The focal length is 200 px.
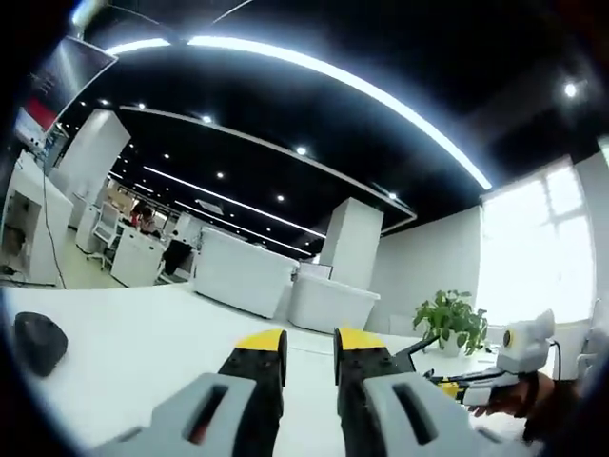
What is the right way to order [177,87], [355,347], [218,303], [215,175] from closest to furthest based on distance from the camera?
[355,347], [218,303], [177,87], [215,175]

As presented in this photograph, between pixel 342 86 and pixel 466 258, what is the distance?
8.824ft

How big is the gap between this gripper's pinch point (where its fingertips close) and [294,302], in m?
0.79

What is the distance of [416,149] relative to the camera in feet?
7.12

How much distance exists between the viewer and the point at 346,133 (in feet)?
7.75

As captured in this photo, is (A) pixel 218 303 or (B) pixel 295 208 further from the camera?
(B) pixel 295 208

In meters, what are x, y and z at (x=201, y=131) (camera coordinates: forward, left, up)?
(2.938, 1.989, 1.828)

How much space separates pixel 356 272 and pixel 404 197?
4.971ft

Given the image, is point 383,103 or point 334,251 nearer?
point 383,103

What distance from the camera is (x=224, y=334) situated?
15.83 inches

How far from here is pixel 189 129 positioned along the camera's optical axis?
113.69 inches

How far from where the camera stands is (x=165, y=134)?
10.022 feet

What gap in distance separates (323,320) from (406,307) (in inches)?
108.23

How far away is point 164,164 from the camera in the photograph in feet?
13.19

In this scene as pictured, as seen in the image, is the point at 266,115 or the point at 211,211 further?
the point at 211,211

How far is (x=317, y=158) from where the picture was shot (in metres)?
2.96

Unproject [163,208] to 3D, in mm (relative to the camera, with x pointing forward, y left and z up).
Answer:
(4807, 4407, 719)

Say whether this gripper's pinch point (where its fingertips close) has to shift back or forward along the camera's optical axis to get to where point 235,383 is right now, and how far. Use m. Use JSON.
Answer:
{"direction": "back", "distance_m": 0.073}

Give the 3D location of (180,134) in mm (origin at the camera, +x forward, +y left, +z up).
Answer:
(3050, 2603, 1950)

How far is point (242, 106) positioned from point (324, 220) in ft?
10.43

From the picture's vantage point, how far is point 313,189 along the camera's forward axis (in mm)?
3825

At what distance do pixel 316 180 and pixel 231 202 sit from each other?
2.65 m

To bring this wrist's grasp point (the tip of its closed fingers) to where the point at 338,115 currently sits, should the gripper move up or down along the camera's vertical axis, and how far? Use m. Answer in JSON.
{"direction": "up", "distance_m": 1.471}

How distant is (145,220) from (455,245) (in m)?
5.22

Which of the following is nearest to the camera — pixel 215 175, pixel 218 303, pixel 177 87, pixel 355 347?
pixel 355 347

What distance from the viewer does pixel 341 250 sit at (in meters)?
3.06

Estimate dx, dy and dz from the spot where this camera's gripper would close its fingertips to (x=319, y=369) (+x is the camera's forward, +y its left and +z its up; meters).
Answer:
(0.243, -0.023, -0.253)
